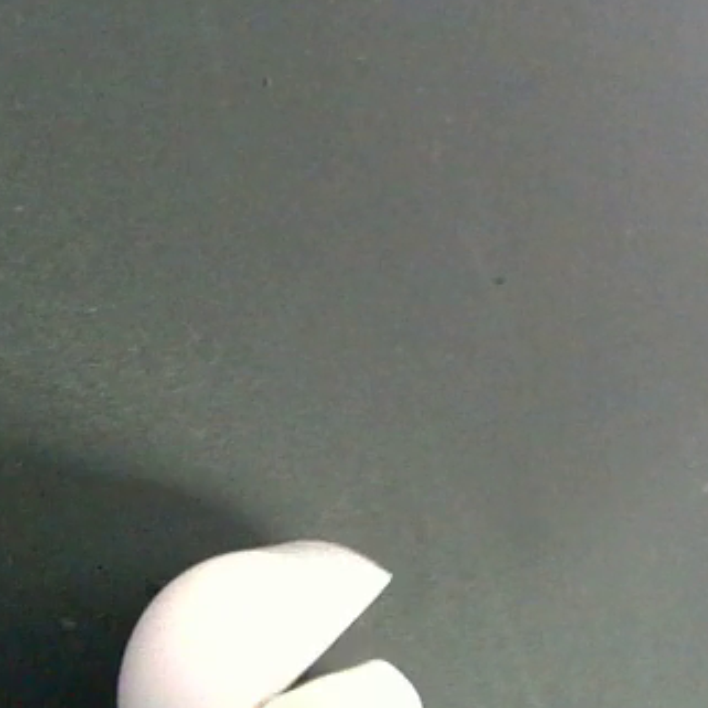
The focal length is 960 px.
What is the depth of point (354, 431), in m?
0.154
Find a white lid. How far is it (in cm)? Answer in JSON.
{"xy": [261, 607], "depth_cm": 11.0}
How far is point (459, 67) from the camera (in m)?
0.202
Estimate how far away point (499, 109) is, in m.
0.211
